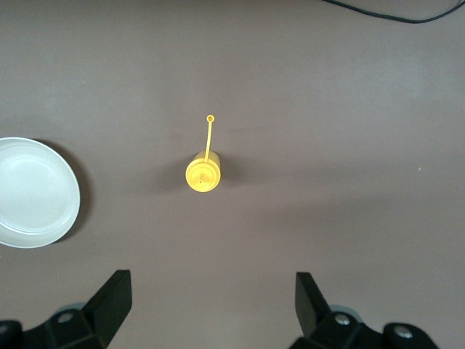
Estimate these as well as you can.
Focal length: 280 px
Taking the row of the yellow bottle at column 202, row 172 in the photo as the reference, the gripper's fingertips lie below it.
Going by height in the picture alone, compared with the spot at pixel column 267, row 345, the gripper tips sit higher.
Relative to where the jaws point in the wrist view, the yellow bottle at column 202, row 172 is 3.9 centimetres up.
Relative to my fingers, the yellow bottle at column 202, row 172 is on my left.
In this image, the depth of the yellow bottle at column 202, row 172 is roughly 37.3 centimetres.
